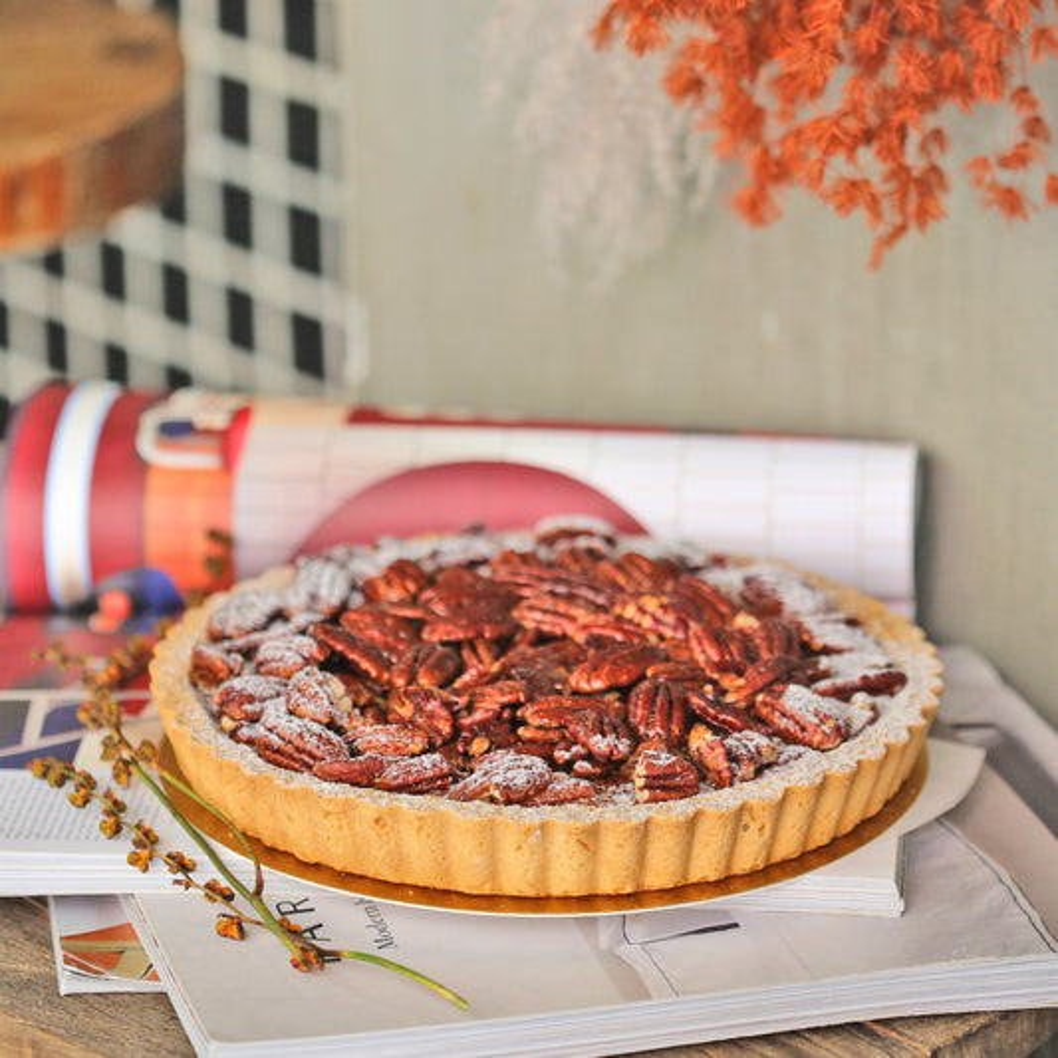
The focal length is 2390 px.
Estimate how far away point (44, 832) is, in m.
0.752
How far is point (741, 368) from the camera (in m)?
1.009
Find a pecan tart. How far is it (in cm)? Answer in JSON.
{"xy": [546, 709], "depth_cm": 75.1}
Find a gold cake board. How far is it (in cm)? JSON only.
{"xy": [552, 902], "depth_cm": 71.2}
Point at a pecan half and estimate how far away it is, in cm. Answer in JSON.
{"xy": [505, 779], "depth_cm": 71.2}
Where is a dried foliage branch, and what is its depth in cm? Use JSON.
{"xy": [157, 785], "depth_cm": 77.4}
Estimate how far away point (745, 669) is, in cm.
78.8
